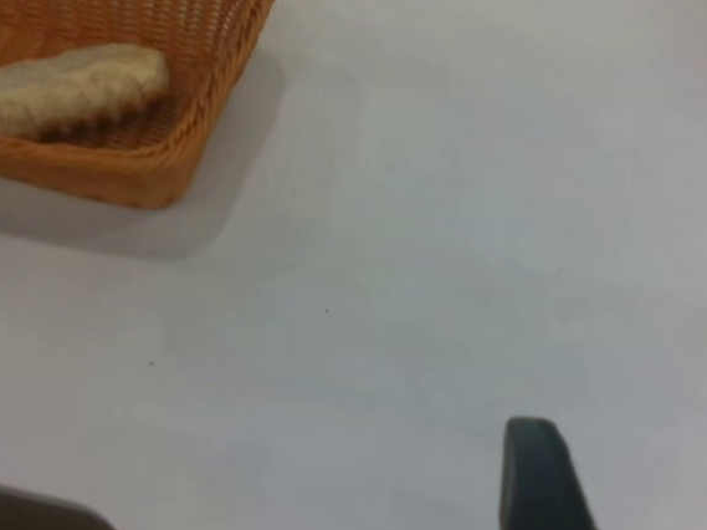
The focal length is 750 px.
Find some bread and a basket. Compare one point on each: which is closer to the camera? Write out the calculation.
Bread: pixel (70, 88), depth ≈ 48.0 cm
Basket: pixel (116, 173), depth ≈ 41.1 cm
Depths: 41.1 < 48.0
Closer to the camera: basket
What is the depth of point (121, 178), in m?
0.42
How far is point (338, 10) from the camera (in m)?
0.61
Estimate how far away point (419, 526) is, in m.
0.42
